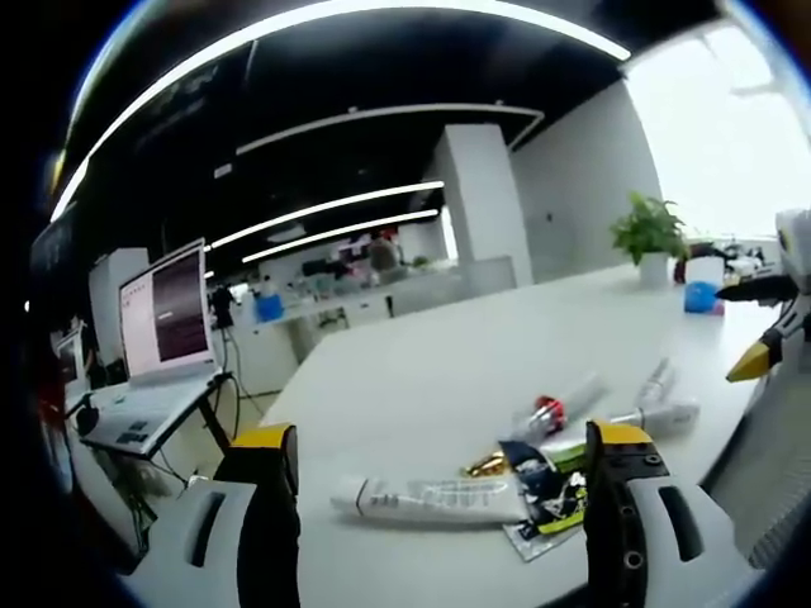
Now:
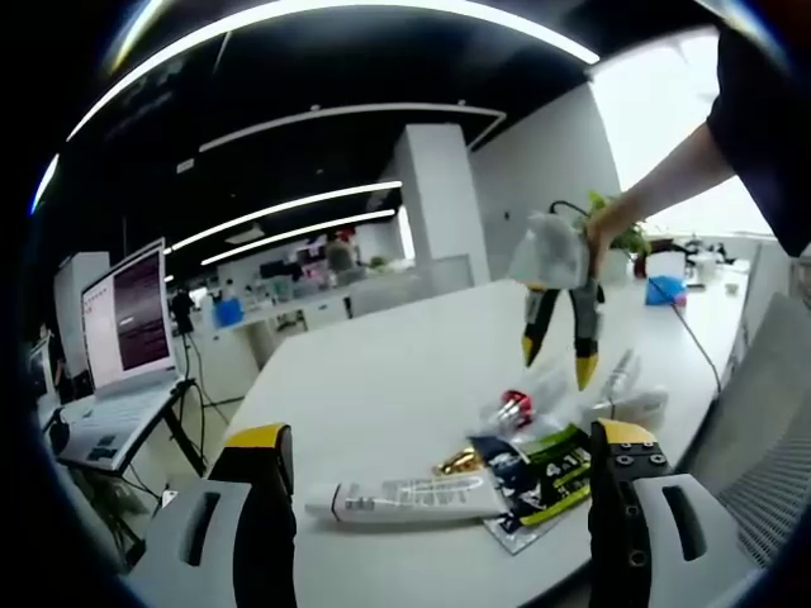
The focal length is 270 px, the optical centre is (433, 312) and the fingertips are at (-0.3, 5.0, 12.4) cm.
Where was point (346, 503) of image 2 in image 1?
[371, 499]
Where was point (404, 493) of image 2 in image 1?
[429, 492]
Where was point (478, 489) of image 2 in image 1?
[501, 494]
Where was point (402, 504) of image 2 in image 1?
[425, 503]
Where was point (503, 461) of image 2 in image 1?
[530, 468]
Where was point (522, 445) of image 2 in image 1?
[550, 452]
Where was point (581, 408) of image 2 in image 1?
[612, 418]
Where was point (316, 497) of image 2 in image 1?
[342, 490]
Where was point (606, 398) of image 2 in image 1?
[637, 408]
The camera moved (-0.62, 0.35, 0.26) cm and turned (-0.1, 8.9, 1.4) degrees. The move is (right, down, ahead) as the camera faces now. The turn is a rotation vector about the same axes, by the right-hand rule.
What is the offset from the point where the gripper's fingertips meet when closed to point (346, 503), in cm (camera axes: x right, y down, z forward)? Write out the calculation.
In image 1: (371, 499)
Lens distortion: too large to triangulate
Depth ≈ 19.0 cm
Right of the camera ≈ -7.9 cm
Down from the camera ≈ 17.4 cm
From the fingertips = (right, down, depth) - fingertips = (-7.9, 17.4, 19.0) - (-0.3, 5.0, 12.4) = (-7.6, 12.4, 6.6) cm
Between the fingers? no
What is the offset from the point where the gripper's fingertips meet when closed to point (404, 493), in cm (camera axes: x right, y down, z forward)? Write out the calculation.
In image 1: (429, 492)
Lens distortion: too large to triangulate
Depth ≈ 20.3 cm
Right of the camera ≈ -2.6 cm
Down from the camera ≈ 16.4 cm
From the fingertips = (right, down, depth) - fingertips = (-2.6, 16.4, 20.3) - (-0.3, 5.0, 12.4) = (-2.3, 11.4, 7.9) cm
Between the fingers? no
